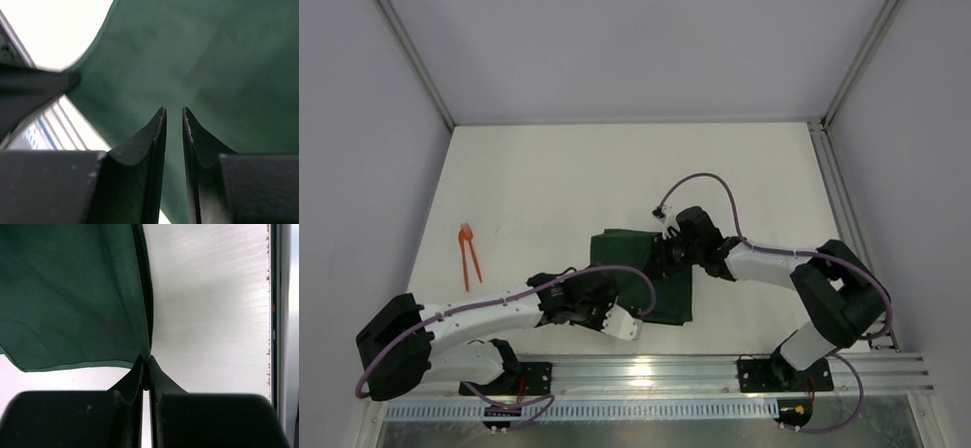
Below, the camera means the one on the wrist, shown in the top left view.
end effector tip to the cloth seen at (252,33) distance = 0.07 meters.
